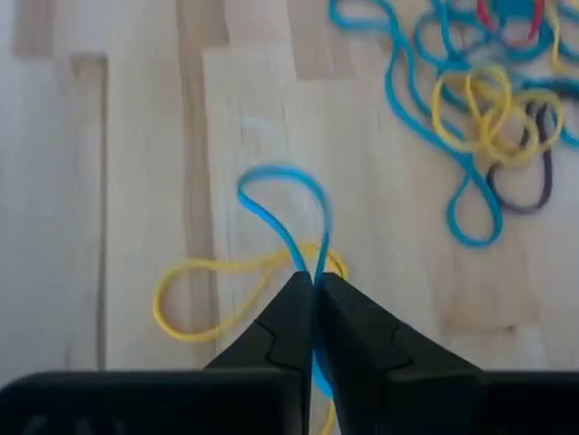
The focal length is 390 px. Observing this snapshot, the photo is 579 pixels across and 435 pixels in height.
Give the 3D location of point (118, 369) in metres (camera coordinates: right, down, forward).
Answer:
(-0.065, 0.057, 0.145)

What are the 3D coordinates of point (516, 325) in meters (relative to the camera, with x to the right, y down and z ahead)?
(0.094, 0.045, 0.163)

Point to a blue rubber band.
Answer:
(287, 212)

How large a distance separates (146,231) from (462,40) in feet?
0.589

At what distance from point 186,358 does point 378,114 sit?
135 millimetres

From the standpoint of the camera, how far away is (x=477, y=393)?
36 mm

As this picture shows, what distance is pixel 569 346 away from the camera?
162 mm

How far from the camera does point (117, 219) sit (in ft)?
0.525

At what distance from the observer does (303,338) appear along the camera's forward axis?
68 millimetres

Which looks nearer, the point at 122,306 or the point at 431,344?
the point at 431,344

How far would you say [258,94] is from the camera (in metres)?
0.182

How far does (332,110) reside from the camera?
0.600ft

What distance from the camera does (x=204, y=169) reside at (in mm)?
169

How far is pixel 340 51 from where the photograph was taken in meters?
0.192

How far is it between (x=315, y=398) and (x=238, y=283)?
0.053 m

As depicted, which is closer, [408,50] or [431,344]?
[431,344]

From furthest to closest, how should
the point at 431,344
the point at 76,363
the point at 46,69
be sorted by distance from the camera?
the point at 46,69 > the point at 76,363 > the point at 431,344

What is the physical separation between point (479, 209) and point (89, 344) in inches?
6.76
